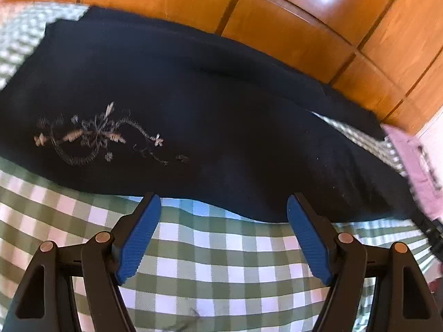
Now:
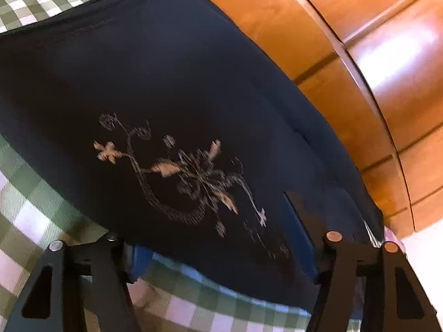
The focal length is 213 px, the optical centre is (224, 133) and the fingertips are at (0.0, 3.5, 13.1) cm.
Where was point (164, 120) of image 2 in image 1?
[72, 108]
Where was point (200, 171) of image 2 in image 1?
[97, 127]
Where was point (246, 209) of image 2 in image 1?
[134, 137]
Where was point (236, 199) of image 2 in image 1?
[123, 133]
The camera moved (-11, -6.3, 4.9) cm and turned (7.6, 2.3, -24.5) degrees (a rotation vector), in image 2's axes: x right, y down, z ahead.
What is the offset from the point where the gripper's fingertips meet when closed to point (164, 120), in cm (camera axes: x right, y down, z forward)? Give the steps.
In image 1: (72, 108)
Lens distortion: too large to triangulate
Depth by eye ≈ 15.4 cm
Right of the camera ≈ -4.5 cm
Down from the camera ≈ -0.9 cm
Offset = (right, down, depth) - fingertips = (-4.5, -0.9, 15.4) - (0.0, 3.5, 13.1) = (-4.5, -4.4, 2.3) cm
Between the fingers? no
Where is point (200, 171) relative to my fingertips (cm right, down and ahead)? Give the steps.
In image 1: (97, 127)
Lens distortion: too large to triangulate
Depth by eye ≈ 15.4 cm
Right of the camera = (x - centre x) × depth / focal length = (200 - 224) × 15.4 / 213 = -1.7 cm
Down from the camera = (y - centre y) × depth / focal length = (171 - 133) × 15.4 / 213 = 2.7 cm
Offset = (right, down, depth) - fingertips = (-1.7, 2.7, 15.4) - (0.0, 3.5, 13.1) = (-1.7, -0.8, 2.3) cm
Between the fingers? no
